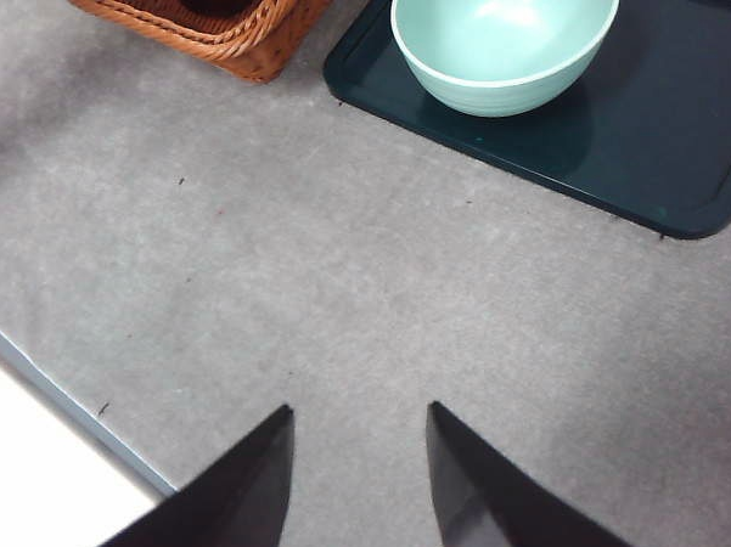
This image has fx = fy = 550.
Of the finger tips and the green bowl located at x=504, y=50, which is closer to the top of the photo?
The green bowl located at x=504, y=50 is nearer the top of the photo than the finger tips.
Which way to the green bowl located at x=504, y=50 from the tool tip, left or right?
The green bowl located at x=504, y=50? right.
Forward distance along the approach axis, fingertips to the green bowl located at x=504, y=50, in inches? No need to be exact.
Something like 11 inches.
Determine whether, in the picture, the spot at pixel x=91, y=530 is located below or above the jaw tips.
In the picture, the spot at pixel x=91, y=530 is below the jaw tips.
